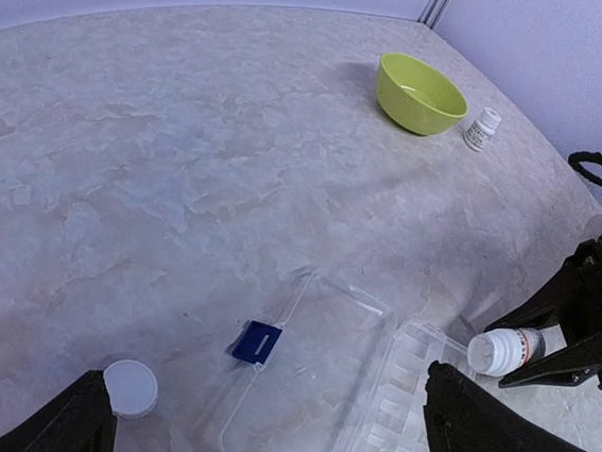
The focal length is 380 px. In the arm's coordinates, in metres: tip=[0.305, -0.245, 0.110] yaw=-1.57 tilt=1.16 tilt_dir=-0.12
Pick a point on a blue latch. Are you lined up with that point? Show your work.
Blue latch: pixel (256, 341)
Spot straight below the gripper: (216, 428)
Gap right in the image ≈ 0.021 m
Gap up in the image ≈ 0.049 m
Image right, in the arm's axes = (cos(yaw), sin(yaw)) = (cos(-1.57), sin(-1.57)) = (0.001, -1.000)
Image up, in the arm's axes = (-sin(yaw), cos(yaw)) = (1.000, 0.001)
Move = gap right · image right + gap up · image up = 0.021 · (0.001, -1.000) + 0.049 · (1.000, 0.001) = (0.049, -0.021) m
New position = tip + move = (0.305, -0.245) + (0.049, -0.021) = (0.354, -0.266) m
Distance to move = √(0.049² + (-0.021)²) = 0.053 m
Lined up (within 0.02 m)? 0.053 ≥ 0.02, so no
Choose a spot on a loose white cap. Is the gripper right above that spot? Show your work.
Loose white cap: pixel (130, 387)
Spot straight below the gripper: (216, 428)
Gap right in the image ≈ -0.045 m
Gap up in the image ≈ 0.015 m
Image right, in the arm's axes = (cos(yaw), sin(yaw)) = (cos(-1.57), sin(-1.57)) = (0.001, -1.000)
Image up, in the arm's axes = (-sin(yaw), cos(yaw)) = (1.000, 0.001)
Move = gap right · image right + gap up · image up = -0.045 · (0.001, -1.000) + 0.015 · (1.000, 0.001) = (0.015, 0.045) m
New position = tip + move = (0.305, -0.245) + (0.015, 0.045) = (0.320, -0.200) m
Distance to move = √(0.015² + 0.045²) = 0.047 m
Lined up (within 0.02 m)? 0.047 ≥ 0.02, so no
